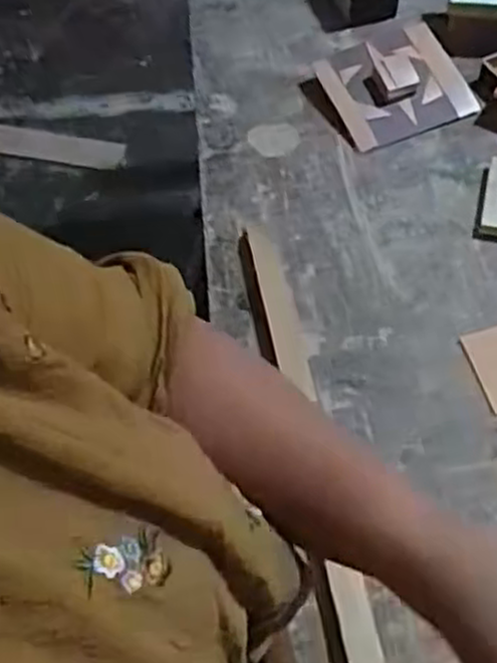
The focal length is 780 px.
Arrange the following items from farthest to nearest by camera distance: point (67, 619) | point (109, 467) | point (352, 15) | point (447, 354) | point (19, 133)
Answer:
point (19, 133), point (352, 15), point (447, 354), point (109, 467), point (67, 619)

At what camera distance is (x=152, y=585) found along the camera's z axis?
0.893 feet

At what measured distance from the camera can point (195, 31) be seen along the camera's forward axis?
0.813 meters

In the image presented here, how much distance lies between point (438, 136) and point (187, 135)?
1268 mm

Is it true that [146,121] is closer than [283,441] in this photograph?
No

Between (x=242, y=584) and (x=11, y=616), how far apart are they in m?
0.115

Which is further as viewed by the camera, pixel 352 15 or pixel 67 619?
pixel 352 15

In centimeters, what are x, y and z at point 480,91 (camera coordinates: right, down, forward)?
(21.6, -22.3, 70.2)

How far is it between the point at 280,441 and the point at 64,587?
148 mm

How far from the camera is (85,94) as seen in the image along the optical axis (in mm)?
2067

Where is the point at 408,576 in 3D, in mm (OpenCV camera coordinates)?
(67, 102, 327)

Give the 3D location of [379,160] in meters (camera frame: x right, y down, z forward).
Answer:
(0.117, -0.154, 0.686)

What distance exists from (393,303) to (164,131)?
54.57 inches

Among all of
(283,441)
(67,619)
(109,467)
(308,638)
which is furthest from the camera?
(308,638)

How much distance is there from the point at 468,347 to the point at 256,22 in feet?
1.429

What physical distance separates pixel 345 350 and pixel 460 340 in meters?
0.087

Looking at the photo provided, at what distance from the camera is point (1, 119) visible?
188.5 centimetres

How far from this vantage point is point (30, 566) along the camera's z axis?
0.767ft

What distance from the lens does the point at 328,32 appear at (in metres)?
0.776

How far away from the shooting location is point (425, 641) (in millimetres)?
480

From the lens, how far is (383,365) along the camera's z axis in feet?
1.911

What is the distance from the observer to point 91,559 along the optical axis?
25.7cm
